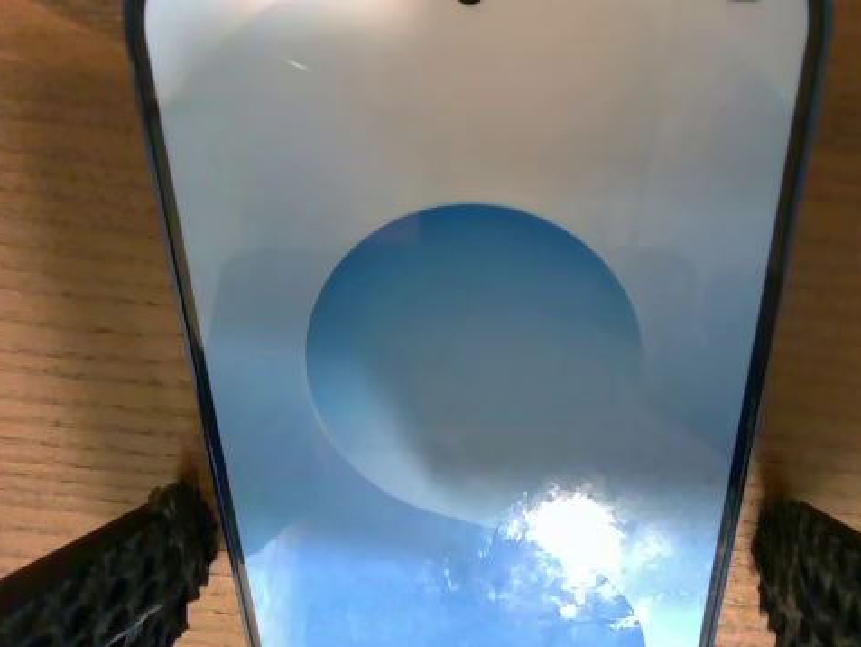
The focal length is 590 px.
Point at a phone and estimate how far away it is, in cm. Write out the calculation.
Pixel: (481, 344)
Edge pixels: (186, 325), (771, 325)
Span in pixels = 771 - 186 = 585 px
Physical span ≈ 7.5 cm
Distance from the camera = focal length × physical span / span in pixels = 590 × 7.5 / 585 = 7.6 cm
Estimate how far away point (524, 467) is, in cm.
8.1
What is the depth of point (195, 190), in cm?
6.8
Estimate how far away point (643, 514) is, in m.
0.084
